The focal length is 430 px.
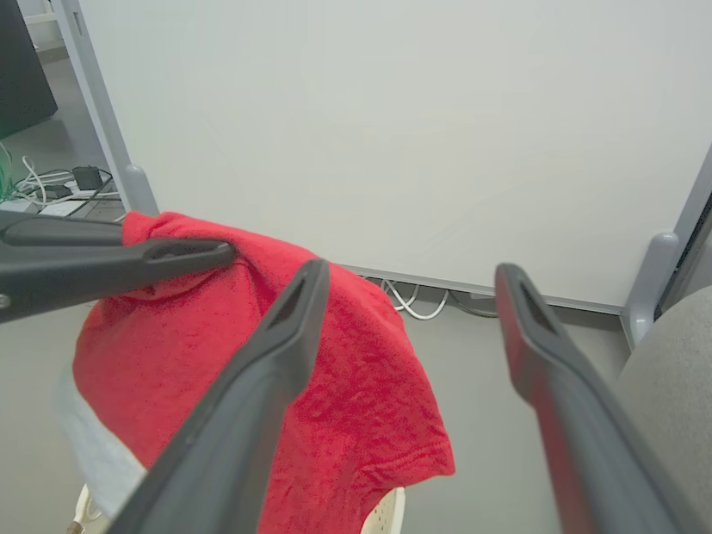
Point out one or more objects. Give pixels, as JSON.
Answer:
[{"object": "held garment", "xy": [349, 411]}]

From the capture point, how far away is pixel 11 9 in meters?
1.607

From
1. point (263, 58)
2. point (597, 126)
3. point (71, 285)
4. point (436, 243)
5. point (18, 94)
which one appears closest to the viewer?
point (71, 285)

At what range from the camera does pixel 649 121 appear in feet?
1.647

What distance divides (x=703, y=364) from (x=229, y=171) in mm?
739

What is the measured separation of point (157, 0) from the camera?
2.071ft

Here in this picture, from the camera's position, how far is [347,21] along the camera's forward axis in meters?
0.561

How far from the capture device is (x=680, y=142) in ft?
1.652

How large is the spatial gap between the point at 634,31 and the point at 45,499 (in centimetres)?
95.8

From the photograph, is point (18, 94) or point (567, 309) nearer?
point (567, 309)

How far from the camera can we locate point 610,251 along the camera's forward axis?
24.84 inches

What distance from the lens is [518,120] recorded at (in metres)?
0.560

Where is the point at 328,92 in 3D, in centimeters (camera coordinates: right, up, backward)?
(-4.2, 26.2, -63.0)

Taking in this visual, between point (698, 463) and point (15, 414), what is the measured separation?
34.88 inches

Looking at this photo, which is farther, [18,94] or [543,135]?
[18,94]

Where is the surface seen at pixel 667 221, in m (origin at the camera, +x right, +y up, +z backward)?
(0.471, 0.068, -0.572)

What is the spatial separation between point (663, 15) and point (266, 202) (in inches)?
26.12

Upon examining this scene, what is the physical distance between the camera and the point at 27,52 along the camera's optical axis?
67.87 inches
